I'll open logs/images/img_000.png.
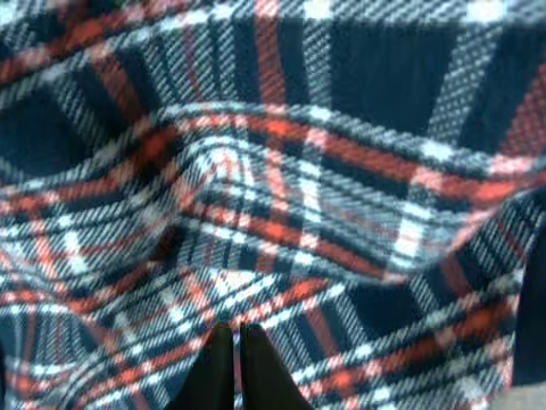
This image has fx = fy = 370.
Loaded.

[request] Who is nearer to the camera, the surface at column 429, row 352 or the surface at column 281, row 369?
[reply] The surface at column 281, row 369, by the look of it.
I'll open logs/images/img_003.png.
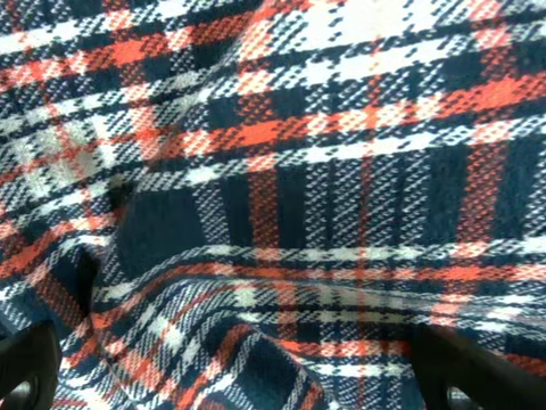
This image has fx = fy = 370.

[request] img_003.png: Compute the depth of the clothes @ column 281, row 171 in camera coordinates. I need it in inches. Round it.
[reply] Roughly 3 in from the viewpoint.
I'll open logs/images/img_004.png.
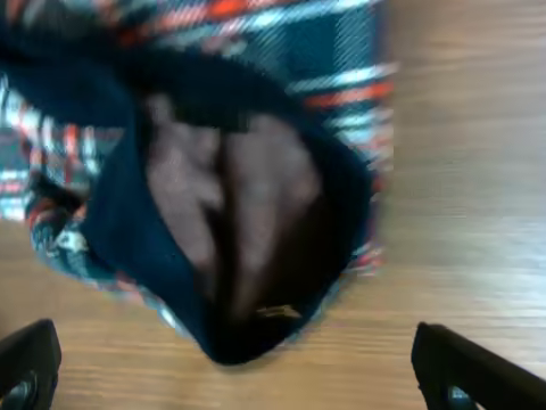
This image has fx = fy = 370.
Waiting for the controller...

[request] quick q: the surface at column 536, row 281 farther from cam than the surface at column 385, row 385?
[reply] Nope
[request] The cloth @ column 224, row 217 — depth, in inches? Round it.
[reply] About 7 in.
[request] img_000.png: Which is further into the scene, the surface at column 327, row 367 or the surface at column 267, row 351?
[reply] That would be the surface at column 327, row 367.
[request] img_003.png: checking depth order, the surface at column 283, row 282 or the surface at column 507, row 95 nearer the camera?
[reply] It looks like the surface at column 507, row 95 is nearer.
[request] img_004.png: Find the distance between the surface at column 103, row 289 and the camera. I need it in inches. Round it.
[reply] That's 9 in.
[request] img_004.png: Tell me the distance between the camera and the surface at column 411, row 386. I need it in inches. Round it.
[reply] Approximately 8 in.
